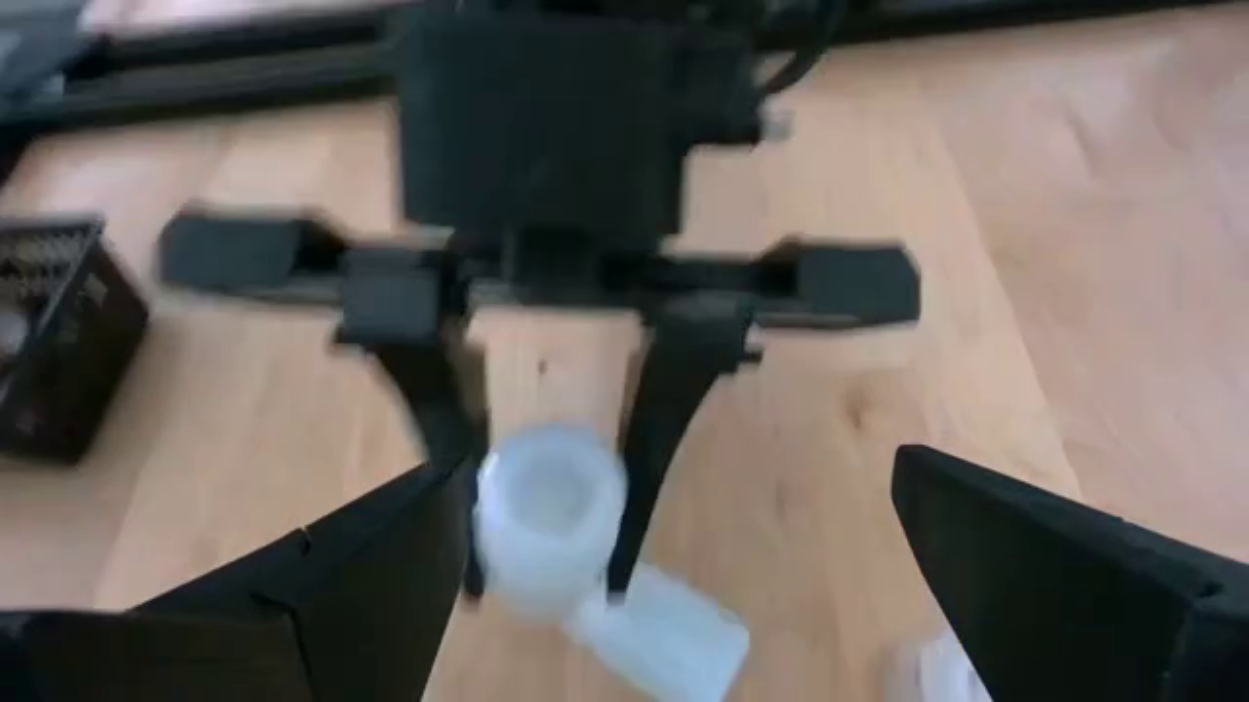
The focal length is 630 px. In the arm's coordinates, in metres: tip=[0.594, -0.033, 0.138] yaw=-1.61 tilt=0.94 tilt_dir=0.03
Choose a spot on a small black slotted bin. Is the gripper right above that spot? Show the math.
Small black slotted bin: pixel (71, 305)
Where the gripper would land: (696, 601)
Gap right in the picture ≈ -0.253 m
Gap up in the picture ≈ 0.117 m
Picture right, in the arm's axes = (cos(yaw), sin(yaw)) = (cos(-1.61), sin(-1.61)) = (-0.039, -0.999)
Picture up, in the arm's axes = (-sin(yaw), cos(yaw)) = (0.999, -0.039)
Move = gap right * picture right + gap up * picture up = -0.253 * (-0.039, -0.999) + 0.117 * (0.999, -0.039) = (0.127, 0.248) m
Goal = tip + move = (0.594, -0.033) + (0.127, 0.248) = (0.721, 0.215) m
Length of the move = sqrt(0.127^2 + 0.248^2) = 0.279 m
Lined up (within 0.02 m)? 0.279 >= 0.02, so no
